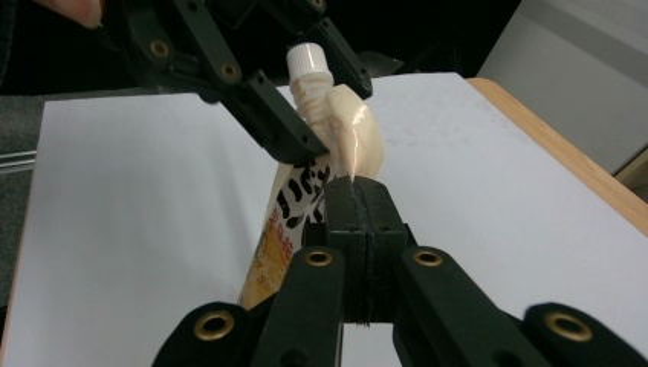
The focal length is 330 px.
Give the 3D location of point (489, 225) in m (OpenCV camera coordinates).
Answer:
(0.148, 0.038, 0.295)

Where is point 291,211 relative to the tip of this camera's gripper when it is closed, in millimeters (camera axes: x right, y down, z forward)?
(-24, 7, 43)

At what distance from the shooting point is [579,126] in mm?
1236

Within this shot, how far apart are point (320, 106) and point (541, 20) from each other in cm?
151.2

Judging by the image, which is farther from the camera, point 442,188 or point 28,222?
point 442,188

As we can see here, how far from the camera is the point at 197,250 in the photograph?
239 mm

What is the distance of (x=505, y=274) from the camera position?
0.26 meters

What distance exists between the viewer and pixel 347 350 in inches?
8.17

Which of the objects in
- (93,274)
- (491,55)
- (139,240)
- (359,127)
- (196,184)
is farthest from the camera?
(491,55)

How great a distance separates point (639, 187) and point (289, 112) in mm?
1802

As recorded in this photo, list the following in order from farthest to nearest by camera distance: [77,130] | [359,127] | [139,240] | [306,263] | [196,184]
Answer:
[77,130] → [196,184] → [139,240] → [359,127] → [306,263]

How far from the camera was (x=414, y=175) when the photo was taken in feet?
1.07

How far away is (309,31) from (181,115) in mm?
227

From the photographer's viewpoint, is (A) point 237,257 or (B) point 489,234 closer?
(A) point 237,257

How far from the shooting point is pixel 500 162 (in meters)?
0.36

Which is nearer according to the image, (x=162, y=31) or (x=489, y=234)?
(x=162, y=31)

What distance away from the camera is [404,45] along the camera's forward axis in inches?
53.31

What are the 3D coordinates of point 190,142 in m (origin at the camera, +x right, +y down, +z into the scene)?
(-0.124, -0.038, 0.310)

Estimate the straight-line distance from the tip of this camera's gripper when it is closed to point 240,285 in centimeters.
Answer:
14.5

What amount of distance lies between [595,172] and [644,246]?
0.421 feet

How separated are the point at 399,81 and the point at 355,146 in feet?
1.22

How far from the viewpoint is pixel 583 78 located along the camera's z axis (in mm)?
1183

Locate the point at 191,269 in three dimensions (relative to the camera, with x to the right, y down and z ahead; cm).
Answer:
(-9.1, 6.0, 22.8)

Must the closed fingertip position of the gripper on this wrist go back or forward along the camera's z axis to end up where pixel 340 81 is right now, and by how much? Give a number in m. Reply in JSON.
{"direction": "forward", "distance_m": 0.047}

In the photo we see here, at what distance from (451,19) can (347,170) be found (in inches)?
55.66

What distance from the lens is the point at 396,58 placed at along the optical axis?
1402mm

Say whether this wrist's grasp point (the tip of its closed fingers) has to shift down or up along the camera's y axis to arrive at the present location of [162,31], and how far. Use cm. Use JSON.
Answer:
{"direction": "up", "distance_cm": 5.6}
